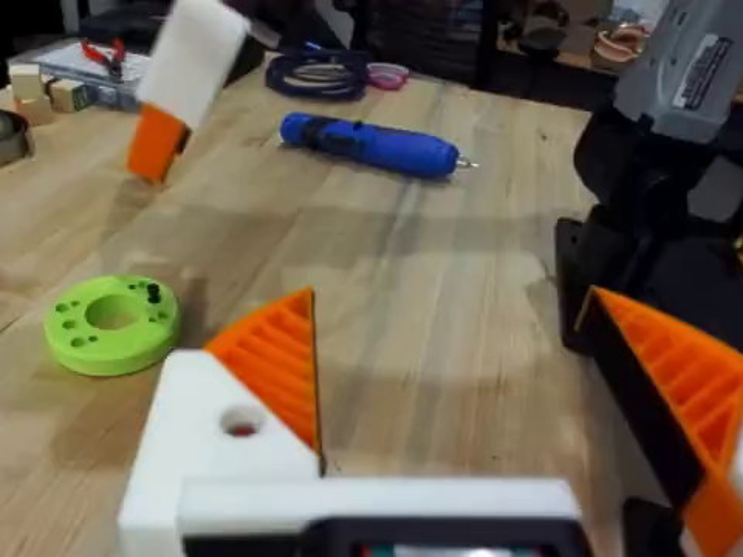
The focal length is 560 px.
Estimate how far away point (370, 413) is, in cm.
35.9
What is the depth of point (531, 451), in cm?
34.8
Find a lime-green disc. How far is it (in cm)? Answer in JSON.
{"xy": [113, 317], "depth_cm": 40.0}
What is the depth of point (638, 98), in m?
0.383
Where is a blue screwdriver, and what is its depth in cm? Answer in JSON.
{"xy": [412, 153], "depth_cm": 60.5}
